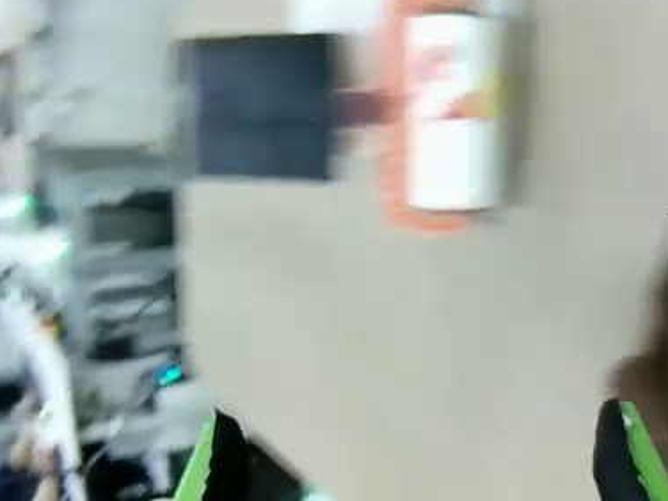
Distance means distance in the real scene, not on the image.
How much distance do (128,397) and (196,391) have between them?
9.66 inches

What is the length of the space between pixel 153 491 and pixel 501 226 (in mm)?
2417

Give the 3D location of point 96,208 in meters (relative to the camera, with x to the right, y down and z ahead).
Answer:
(-0.881, -0.149, 2.297)

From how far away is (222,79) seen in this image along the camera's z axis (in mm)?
349

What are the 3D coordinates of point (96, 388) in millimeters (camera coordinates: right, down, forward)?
(-822, 474, 2109)

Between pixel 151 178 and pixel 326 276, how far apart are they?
1.805 metres

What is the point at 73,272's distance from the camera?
6.295ft

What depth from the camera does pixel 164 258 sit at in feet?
7.416

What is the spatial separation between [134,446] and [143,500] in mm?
399

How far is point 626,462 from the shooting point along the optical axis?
0.384ft

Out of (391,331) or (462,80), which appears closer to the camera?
(462,80)

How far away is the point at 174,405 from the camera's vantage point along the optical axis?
2198 mm

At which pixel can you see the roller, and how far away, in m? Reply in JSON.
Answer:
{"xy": [421, 111], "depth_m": 0.335}

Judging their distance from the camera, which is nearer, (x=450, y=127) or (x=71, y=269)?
(x=450, y=127)

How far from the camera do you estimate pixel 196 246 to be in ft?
2.427

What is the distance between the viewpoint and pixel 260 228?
0.609 metres

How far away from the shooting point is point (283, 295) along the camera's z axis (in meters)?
0.587

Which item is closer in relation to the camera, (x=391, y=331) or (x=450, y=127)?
(x=450, y=127)
